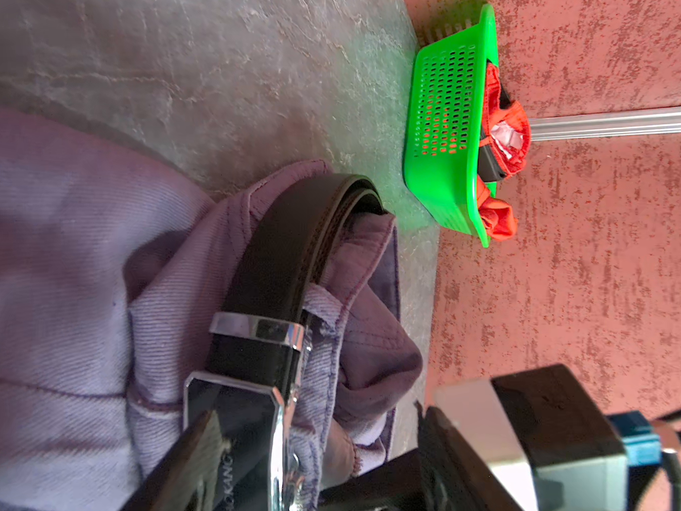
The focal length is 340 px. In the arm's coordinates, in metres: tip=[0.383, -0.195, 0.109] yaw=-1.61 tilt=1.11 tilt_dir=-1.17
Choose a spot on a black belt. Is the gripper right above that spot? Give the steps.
Black belt: pixel (247, 383)
Going straight down, the gripper lands at: (159, 368)
Offset right in the picture: about 0.013 m
Offset up in the picture: about -0.003 m
Picture right, in the arm's axes = (cos(yaw), sin(yaw)) = (cos(-1.61), sin(-1.61)) = (-0.039, -0.999)
Picture up, in the arm's axes = (-sin(yaw), cos(yaw)) = (0.999, -0.039)
Move = offset right * picture right + offset up * picture up = 0.013 * (-0.039, -0.999) + (-0.003) * (0.999, -0.039) = (-0.004, -0.013) m
Target = tip + move = (0.383, -0.195) + (-0.004, -0.013) = (0.379, -0.208) m
Distance to move = sqrt((-0.004)^2 + (-0.013)^2) = 0.014 m
Lined up (within 0.02 m)? 0.014 < 0.02, so yes
